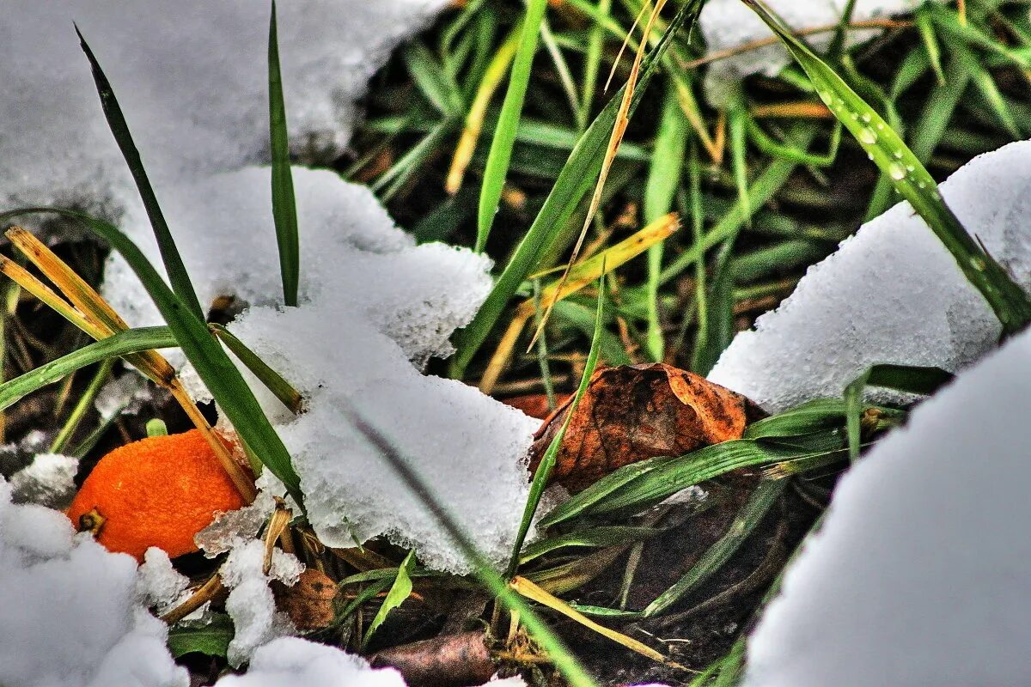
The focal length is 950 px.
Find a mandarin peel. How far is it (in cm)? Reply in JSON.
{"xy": [154, 495], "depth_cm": 28.1}
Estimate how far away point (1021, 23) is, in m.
0.35
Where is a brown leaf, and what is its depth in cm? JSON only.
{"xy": [639, 420], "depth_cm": 28.7}
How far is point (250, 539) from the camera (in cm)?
28.8
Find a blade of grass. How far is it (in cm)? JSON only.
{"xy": [555, 443], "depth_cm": 27.0}
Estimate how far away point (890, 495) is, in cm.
24.6
